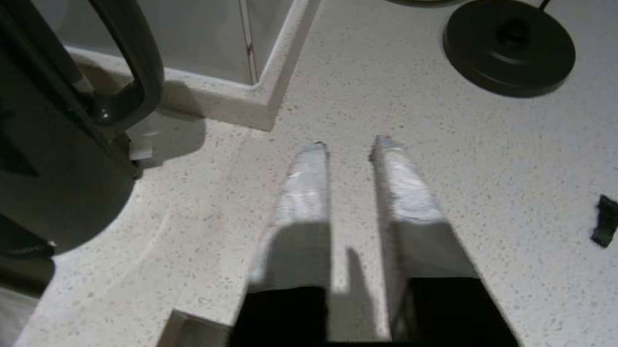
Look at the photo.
Question: What distance is the kettle @ (15, 132) from the camera at? Report lengths in cm. Leave out the unit.
Answer: 22.0

Question: What distance is point (117, 257) from the camera at? Report lengths in cm. Leave out the unit.
Answer: 31.1

Question: What distance is point (511, 222) from the camera at? Report lengths in cm. Leave out the unit.
Answer: 34.0

Question: What distance is point (110, 18) from the camera at? Report lengths in cm. Leave out the unit.
Answer: 20.3

Question: What distance is point (97, 287) from the camera at? Report lengths in cm. Leave out the unit.
Answer: 29.9

